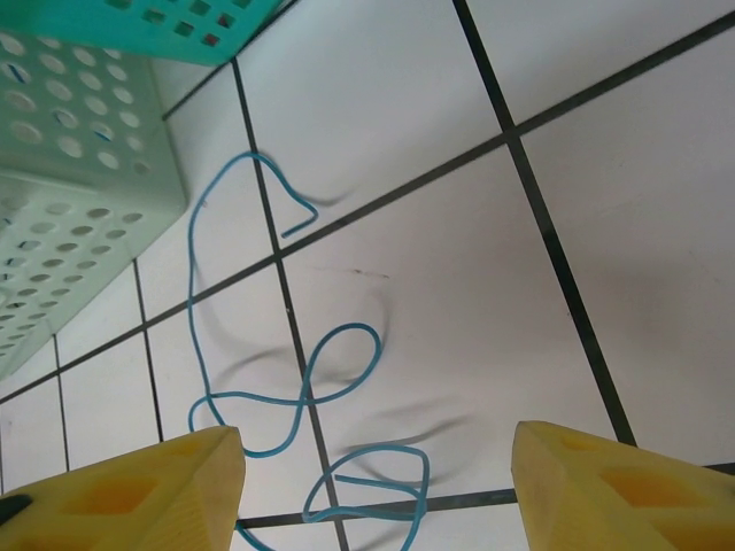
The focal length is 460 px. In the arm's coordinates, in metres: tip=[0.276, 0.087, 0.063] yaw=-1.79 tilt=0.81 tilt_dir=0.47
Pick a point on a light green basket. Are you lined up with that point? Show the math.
Light green basket: at (90, 184)
Going straight down, the gripper lands at: (474, 411)
Offset right in the image ~ -0.131 m
Offset up in the image ~ 0.085 m
Image right, in the arm's axes = (cos(yaw), sin(yaw)) = (cos(-1.79), sin(-1.79)) = (-0.217, -0.976)
Image up, in the arm's axes = (-sin(yaw), cos(yaw)) = (0.976, -0.217)
Move = offset right * image right + offset up * image up = -0.131 * (-0.217, -0.976) + 0.085 * (0.976, -0.217) = (0.111, 0.109) m
New position = tip + move = (0.276, 0.087) + (0.111, 0.109) = (0.387, 0.196) m
Distance to move = sqrt(0.111**2 + 0.109**2) = 0.156 m
Lined up (within 0.02 m)? 0.156 >= 0.02, so no
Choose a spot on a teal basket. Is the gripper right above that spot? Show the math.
Teal basket: at (198, 31)
Going straight down, the gripper lands at: (474, 411)
Offset right in the image ~ -0.091 m
Offset up in the image ~ 0.144 m
Image right, in the arm's axes = (cos(yaw), sin(yaw)) = (cos(-1.79), sin(-1.79)) = (-0.217, -0.976)
Image up, in the arm's axes = (-sin(yaw), cos(yaw)) = (0.976, -0.217)
Move = offset right * image right + offset up * image up = -0.091 * (-0.217, -0.976) + 0.144 * (0.976, -0.217) = (0.160, 0.058) m
New position = tip + move = (0.276, 0.087) + (0.160, 0.058) = (0.436, 0.145) m
Distance to move = sqrt(0.160**2 + 0.058**2) = 0.170 m
Lined up (within 0.02 m)? 0.170 >= 0.02, so no
